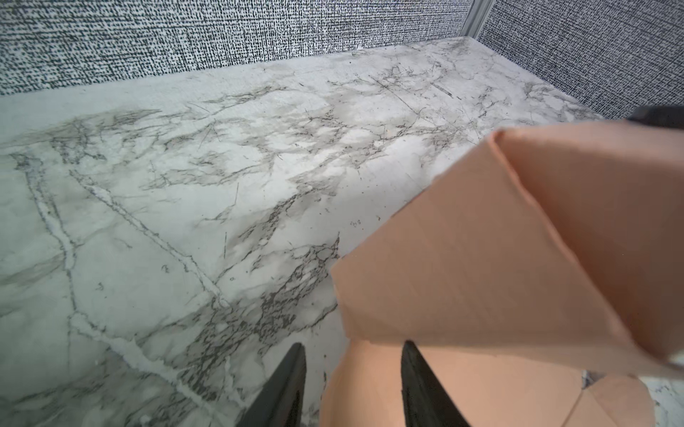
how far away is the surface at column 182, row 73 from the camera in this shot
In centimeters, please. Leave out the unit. 28.8
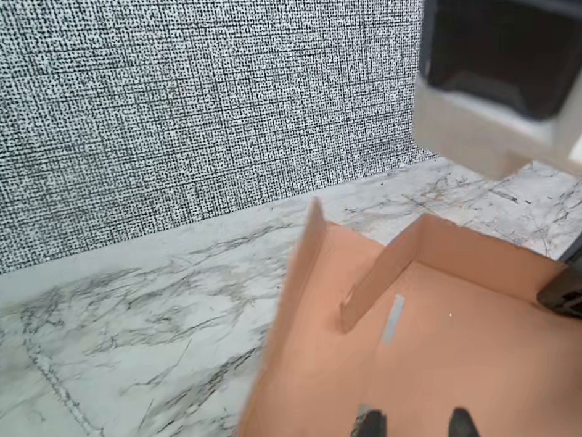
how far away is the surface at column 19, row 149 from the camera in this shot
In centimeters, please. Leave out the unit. 49.0
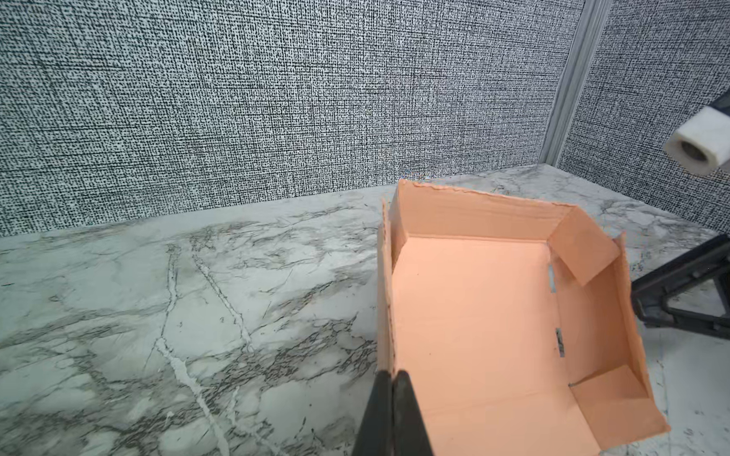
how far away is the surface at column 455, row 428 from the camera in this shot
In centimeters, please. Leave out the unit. 15.2
